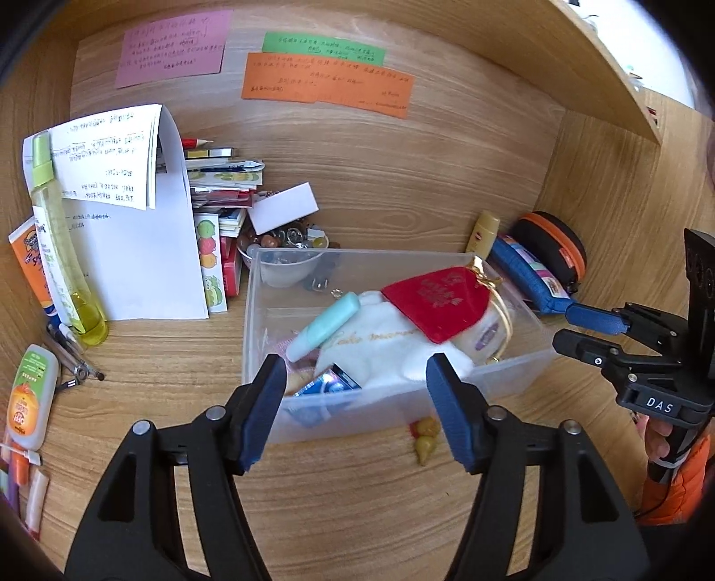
Which would the camera see as farther away: the spot at <288, 85> or the spot at <141, 223>? spot at <288, 85>
Report the point-to-point distance between the spot at <141, 223> and the spot at <170, 129>. Answer in mm. Just the number. 94
Distance of the spot at <558, 362> from the lens, in mm? Just the number. 295
quick q: the spot at <435, 160> under 800 millimetres from the cam? Yes
Could you check which is nearer to the camera, the spot at <322, 449> or the spot at <170, 129>? spot at <170, 129>
Where along the depth axis is the spot at <183, 123>, counting from the camera, in mm? Just the number. 231
Between the spot at <558, 362> and the spot at <288, 85>, how far is it, in mm? Just the number. 490
